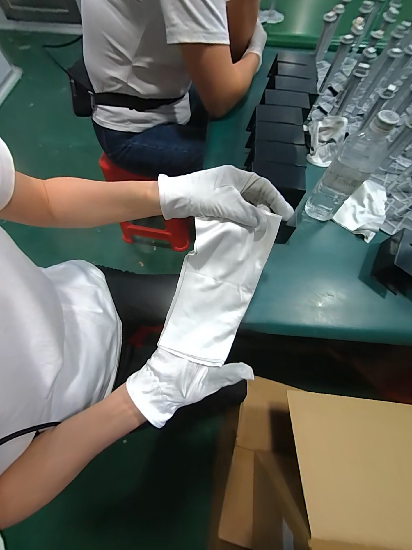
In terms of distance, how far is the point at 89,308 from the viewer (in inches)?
15.37

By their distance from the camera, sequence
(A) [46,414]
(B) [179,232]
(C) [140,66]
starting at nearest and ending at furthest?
(A) [46,414], (C) [140,66], (B) [179,232]

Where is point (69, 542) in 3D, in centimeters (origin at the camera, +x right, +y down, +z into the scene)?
(-59.7, 117.1, 91.5)

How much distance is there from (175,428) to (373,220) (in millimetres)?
1057

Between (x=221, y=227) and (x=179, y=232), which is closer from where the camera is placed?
(x=221, y=227)

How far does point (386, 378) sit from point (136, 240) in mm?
1316

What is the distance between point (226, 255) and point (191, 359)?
0.498 feet

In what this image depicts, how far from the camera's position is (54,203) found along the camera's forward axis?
34.0 cm

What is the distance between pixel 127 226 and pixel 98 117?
547mm

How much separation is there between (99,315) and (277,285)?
1.153 feet

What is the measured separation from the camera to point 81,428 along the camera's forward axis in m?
0.278

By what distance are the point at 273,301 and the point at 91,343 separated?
1.136 ft

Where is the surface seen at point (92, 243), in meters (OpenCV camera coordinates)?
(-0.665, -0.183, 1.218)

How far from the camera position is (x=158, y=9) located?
1.388 ft

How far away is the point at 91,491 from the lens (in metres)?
0.857

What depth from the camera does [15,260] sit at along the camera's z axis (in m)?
0.242

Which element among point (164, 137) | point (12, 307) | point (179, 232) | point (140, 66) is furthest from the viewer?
point (179, 232)

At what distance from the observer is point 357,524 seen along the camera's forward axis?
31.4 centimetres

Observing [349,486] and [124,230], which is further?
[124,230]

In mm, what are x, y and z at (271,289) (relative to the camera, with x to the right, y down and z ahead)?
(128, 28, 408)

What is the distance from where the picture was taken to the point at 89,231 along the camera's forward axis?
3.948ft

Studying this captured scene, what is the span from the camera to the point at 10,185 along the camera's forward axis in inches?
10.05

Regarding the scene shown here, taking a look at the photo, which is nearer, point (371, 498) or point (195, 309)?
point (195, 309)
